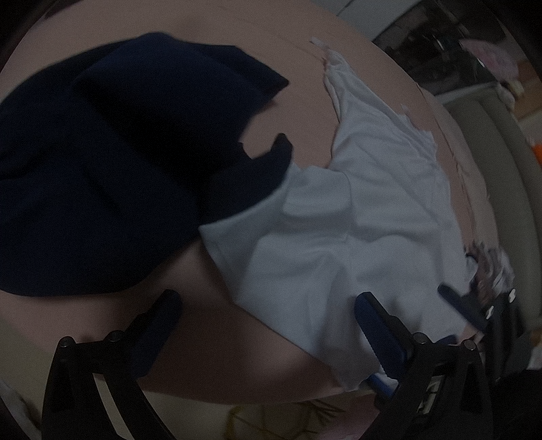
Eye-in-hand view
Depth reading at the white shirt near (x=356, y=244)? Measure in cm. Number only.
14.9
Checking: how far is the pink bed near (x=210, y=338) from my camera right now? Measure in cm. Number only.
10.1
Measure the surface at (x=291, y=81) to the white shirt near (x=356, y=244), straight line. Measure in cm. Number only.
18.1
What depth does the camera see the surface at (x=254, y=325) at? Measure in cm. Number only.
11.3
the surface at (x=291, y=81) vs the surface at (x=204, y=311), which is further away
surface at (x=291, y=81)
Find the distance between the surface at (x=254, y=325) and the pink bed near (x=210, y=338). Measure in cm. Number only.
2.7
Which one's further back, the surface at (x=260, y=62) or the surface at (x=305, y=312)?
surface at (x=260, y=62)
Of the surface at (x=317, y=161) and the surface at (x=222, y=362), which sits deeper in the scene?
surface at (x=317, y=161)
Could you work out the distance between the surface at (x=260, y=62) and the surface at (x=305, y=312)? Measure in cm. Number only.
20.1
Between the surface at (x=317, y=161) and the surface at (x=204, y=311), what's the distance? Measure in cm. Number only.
13.7
